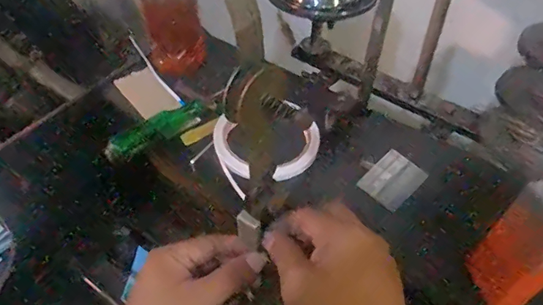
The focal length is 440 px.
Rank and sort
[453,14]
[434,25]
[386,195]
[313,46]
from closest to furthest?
[386,195] < [434,25] < [313,46] < [453,14]

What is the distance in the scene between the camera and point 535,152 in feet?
1.396

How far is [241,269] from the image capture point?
323 millimetres

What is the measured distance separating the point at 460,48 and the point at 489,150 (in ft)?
1.089

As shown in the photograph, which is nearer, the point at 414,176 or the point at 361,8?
the point at 414,176

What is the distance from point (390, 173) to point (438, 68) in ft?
1.434

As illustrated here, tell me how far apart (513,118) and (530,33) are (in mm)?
85

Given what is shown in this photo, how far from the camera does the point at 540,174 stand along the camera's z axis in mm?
421

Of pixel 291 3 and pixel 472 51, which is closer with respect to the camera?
pixel 291 3

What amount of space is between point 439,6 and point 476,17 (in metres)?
0.310

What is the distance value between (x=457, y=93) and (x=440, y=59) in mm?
65

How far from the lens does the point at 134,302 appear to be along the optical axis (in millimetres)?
316

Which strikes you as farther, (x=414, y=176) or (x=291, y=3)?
(x=291, y=3)

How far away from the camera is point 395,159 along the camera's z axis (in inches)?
15.88

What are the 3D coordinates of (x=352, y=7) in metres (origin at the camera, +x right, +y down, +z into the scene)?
(0.088, -0.158, 0.481)

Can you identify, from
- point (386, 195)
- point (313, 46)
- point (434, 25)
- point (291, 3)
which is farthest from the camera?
point (313, 46)

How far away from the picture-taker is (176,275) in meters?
0.322

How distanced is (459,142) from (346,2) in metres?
0.191

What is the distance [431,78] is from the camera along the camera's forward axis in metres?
0.768

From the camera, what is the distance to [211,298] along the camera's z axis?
31.5 cm

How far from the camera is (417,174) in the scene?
0.393 m

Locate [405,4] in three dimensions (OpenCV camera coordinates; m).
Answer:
(0.226, -0.249, 0.744)

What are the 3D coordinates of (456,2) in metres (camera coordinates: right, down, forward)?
(0.291, -0.236, 0.695)
